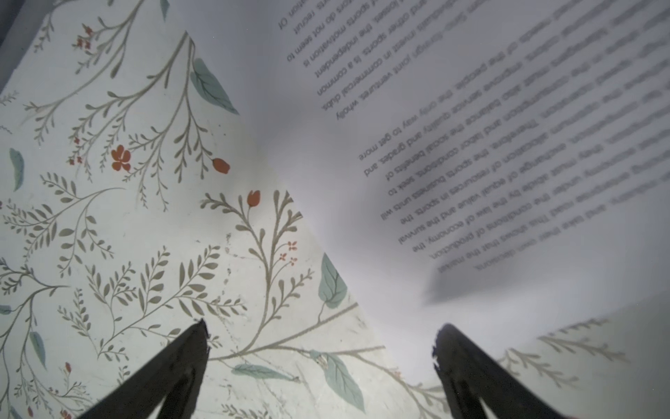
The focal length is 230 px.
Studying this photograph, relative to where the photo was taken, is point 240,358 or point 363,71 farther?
point 240,358

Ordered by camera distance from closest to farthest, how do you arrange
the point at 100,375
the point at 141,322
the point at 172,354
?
the point at 172,354 → the point at 141,322 → the point at 100,375

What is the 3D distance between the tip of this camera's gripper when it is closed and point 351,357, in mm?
38

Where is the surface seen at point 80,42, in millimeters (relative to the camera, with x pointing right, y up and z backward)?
(-132, 83, -128)

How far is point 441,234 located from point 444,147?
34mm

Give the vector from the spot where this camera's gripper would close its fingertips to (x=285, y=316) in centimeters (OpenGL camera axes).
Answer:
(-2.0, -0.6, -3.2)

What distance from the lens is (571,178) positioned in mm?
86

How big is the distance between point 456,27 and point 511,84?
28 mm

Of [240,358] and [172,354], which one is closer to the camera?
[172,354]

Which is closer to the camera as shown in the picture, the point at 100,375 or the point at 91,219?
the point at 91,219

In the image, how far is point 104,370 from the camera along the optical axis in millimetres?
173

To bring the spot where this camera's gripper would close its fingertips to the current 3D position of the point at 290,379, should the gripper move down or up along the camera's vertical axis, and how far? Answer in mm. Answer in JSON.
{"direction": "down", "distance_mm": 42}

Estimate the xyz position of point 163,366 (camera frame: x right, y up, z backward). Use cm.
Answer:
(-4.8, -4.5, -7.0)

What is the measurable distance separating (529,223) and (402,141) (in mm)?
57

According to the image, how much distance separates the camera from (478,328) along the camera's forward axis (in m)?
0.103

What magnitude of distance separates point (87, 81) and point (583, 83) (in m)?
0.229

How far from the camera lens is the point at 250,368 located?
0.139 meters

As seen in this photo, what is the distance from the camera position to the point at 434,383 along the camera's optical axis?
0.112 meters

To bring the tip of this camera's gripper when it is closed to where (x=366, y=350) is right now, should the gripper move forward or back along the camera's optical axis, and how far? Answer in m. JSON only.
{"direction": "forward", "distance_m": 0.024}

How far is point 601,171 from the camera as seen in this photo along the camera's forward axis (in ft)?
0.274

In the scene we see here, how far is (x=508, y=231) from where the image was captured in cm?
9.4

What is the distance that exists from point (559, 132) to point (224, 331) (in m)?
0.179

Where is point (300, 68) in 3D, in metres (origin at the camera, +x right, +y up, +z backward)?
(-0.010, 0.056, -0.102)

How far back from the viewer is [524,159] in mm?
88

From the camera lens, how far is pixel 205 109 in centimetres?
11.7

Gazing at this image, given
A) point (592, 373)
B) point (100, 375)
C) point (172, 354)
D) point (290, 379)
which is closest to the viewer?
point (172, 354)

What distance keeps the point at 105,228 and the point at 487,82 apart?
0.704ft
